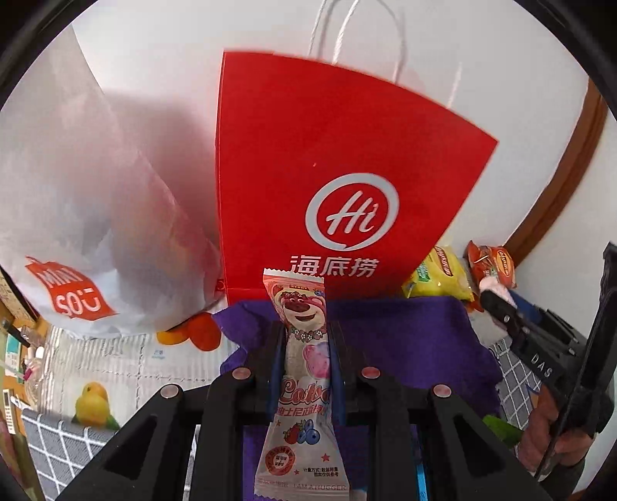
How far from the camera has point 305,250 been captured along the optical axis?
222mm

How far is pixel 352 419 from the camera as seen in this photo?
6.3 cm

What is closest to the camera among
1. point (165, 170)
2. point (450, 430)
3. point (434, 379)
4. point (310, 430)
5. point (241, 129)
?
point (450, 430)

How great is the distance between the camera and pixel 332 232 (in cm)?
20.9

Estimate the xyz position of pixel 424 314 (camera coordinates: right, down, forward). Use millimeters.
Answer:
(181, 71, 317)

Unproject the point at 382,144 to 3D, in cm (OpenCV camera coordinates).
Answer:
(5.7, -8.8, 14.7)

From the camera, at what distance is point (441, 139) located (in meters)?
0.142

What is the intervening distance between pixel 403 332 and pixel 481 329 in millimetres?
194

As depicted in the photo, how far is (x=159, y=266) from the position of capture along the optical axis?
17.8cm

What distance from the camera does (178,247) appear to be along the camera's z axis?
7.95 inches

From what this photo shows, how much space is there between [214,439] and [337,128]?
16.7cm

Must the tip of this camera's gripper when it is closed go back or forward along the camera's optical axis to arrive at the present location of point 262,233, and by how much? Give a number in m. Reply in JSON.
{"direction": "forward", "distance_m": 0.066}

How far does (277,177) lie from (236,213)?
0.044 m

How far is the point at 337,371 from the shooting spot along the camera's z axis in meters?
0.081

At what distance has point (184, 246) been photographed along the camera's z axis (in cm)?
21.3

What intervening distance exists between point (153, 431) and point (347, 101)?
0.184 m

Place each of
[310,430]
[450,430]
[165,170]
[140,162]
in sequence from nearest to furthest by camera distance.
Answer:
[450,430]
[310,430]
[140,162]
[165,170]

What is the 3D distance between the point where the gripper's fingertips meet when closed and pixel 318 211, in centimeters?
10.0

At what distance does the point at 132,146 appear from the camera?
0.134 m

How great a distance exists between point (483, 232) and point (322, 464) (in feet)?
1.849

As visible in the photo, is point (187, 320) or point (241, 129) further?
point (187, 320)

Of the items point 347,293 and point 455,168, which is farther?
point 347,293

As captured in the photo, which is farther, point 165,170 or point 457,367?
point 457,367

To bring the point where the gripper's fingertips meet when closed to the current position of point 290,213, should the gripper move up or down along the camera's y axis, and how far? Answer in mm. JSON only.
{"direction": "up", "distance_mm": 78}

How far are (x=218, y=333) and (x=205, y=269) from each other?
77 millimetres

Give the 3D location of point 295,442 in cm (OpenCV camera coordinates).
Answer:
(-0.3, 6.6, 7.2)

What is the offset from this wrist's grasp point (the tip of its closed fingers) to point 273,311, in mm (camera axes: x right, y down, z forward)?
(-34, 16, 136)
